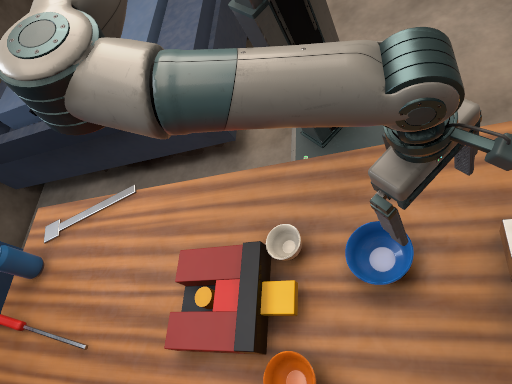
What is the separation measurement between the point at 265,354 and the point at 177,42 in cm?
154.1

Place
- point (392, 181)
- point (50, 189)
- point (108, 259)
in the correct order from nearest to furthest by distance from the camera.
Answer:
point (392, 181), point (108, 259), point (50, 189)

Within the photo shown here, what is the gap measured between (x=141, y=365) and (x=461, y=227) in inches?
26.73

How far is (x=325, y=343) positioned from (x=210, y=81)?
50.9 cm

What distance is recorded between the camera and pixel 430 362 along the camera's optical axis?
56.8cm

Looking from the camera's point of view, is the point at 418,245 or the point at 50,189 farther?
the point at 50,189

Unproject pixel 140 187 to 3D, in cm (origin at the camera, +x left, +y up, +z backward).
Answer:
(71.8, 2.8, -232.5)

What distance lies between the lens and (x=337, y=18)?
2.22 meters

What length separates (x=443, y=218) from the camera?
65.0 cm

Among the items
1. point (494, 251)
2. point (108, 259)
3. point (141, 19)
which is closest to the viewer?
point (494, 251)

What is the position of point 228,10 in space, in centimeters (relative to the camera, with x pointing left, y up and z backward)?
(15.0, 98.7, -203.2)

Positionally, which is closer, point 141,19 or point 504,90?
point 504,90

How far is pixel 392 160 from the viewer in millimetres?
409

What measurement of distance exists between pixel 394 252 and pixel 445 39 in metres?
0.42

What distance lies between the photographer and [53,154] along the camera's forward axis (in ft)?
7.02

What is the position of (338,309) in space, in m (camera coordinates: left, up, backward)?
(-0.146, -0.208, -0.660)

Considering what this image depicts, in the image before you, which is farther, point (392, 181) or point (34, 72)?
point (392, 181)

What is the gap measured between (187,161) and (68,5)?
1892mm

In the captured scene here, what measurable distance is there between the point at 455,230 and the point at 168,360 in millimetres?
601

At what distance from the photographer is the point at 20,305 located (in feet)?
3.39

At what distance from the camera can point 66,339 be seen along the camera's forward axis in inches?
35.17

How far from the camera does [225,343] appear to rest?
0.68 metres

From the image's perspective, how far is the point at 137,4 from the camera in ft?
6.71
